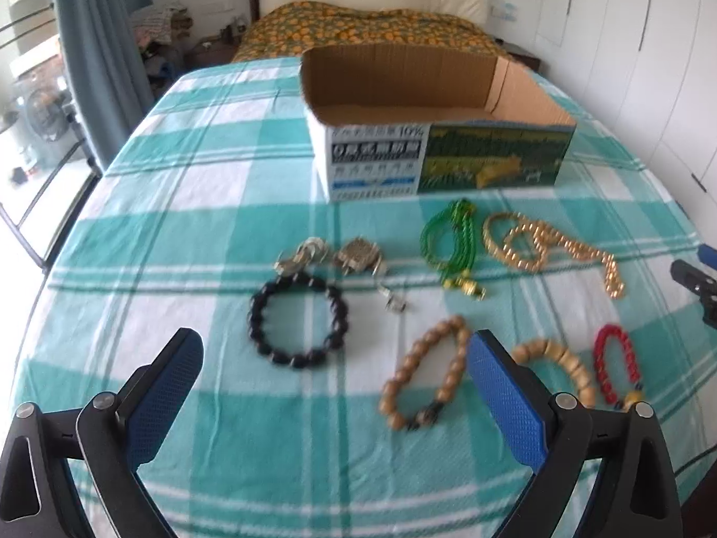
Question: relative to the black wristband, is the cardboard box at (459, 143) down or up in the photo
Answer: Up.

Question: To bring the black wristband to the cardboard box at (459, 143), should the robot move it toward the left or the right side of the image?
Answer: Right.

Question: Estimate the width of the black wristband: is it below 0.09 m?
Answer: Yes.

